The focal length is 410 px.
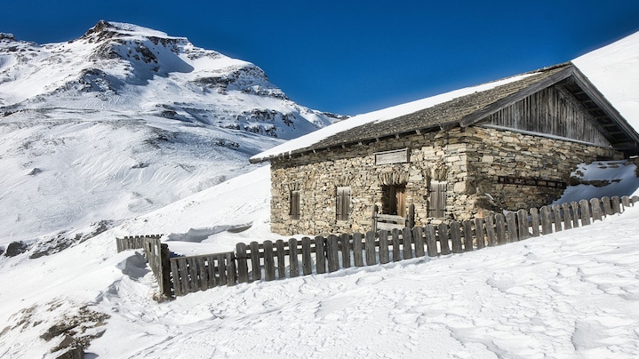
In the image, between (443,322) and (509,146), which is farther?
(509,146)

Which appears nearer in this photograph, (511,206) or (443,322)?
(443,322)

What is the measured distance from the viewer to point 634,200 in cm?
962

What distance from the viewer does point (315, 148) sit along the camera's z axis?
15.3 metres

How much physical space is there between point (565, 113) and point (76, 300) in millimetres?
14386

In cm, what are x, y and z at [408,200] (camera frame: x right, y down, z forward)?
(261, 61, 1225)

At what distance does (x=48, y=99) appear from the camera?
7670cm

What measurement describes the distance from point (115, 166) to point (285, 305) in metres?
43.9

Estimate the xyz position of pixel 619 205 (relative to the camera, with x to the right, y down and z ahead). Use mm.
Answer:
(6658, 579, 9351)

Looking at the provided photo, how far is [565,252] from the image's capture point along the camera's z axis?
6.09 metres

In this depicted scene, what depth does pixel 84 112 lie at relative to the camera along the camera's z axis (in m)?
66.6

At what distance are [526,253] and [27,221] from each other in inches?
1455

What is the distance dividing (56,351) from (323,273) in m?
4.63

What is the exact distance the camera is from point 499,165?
11.4 meters

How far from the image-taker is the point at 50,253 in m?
26.8

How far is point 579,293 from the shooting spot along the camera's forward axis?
166 inches

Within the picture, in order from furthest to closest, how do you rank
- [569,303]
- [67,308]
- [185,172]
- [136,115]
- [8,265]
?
[136,115], [185,172], [8,265], [67,308], [569,303]

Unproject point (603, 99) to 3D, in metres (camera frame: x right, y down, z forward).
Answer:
(9.05, -2.56, 13.37)

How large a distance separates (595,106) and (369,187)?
25.6ft

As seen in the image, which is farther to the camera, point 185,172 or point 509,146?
point 185,172

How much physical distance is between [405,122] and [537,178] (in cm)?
418

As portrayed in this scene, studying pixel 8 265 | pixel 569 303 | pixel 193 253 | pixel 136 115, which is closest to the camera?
pixel 569 303

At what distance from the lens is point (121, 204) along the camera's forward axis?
36.6 meters
